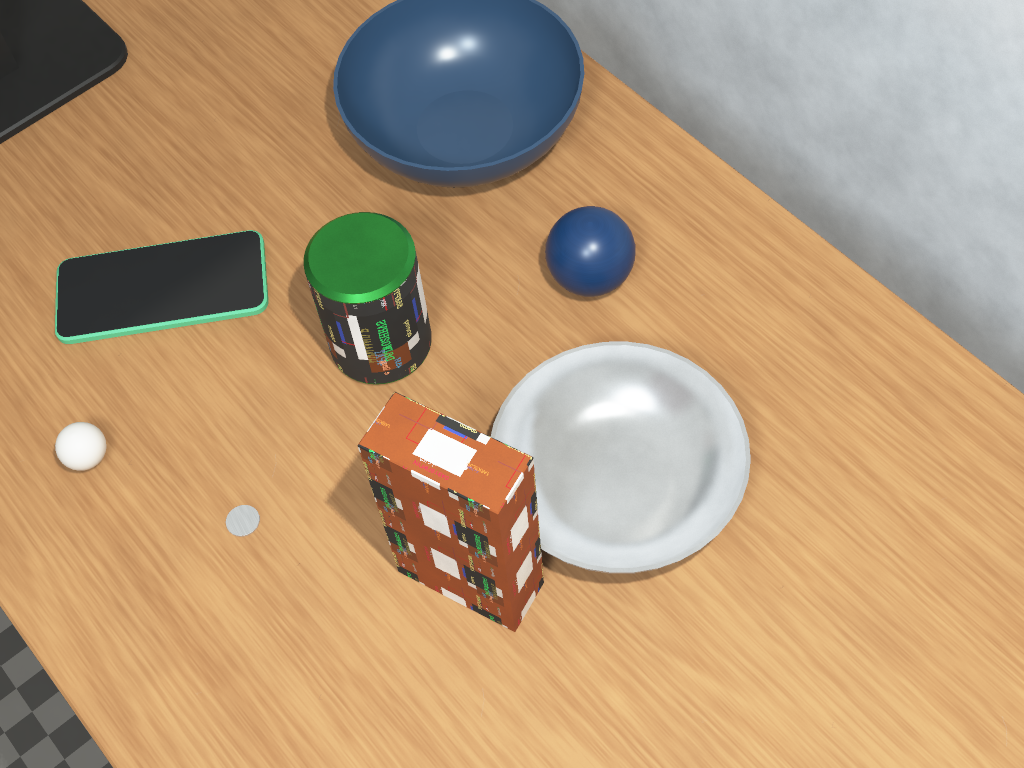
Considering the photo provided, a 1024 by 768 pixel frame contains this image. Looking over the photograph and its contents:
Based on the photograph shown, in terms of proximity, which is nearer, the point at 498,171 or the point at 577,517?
the point at 577,517

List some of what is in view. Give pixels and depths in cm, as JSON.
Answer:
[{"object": "box", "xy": [456, 509], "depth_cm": 71.3}, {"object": "can", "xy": [369, 296], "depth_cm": 84.6}]

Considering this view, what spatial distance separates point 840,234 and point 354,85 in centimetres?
55.8

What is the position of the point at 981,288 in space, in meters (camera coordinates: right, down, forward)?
(0.434, -0.088, 1.218)

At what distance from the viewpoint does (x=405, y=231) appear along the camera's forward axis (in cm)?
87.1

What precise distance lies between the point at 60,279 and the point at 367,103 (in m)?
0.272

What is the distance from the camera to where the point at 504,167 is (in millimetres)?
963

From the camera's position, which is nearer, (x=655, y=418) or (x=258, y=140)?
(x=655, y=418)

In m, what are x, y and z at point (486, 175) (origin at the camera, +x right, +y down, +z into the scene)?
(-0.019, -0.153, 0.965)

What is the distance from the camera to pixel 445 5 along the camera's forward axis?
1.061 m

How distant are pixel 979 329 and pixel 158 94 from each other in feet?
2.561

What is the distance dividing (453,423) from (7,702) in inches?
46.38

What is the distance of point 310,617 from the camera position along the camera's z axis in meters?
0.851

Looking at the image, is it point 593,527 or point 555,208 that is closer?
point 593,527

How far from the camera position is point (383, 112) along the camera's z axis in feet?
3.451

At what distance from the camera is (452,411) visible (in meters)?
0.924

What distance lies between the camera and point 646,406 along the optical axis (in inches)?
35.67

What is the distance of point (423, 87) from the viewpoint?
1074mm
